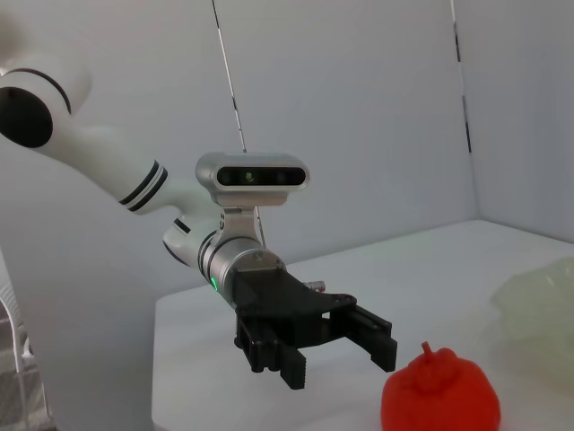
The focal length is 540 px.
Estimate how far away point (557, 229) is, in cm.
81.3
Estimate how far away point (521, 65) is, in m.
0.81
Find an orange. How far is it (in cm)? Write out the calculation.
Location: (439, 400)
Endpoints: (384, 386), (491, 386)
Size in pixels = 491 - 384 = 107 px
True size ≈ 7.9 cm
Depth = focal length * true size / size in pixels = 540 * 7.9 / 107 = 39.9 cm
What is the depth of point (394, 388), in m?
0.41
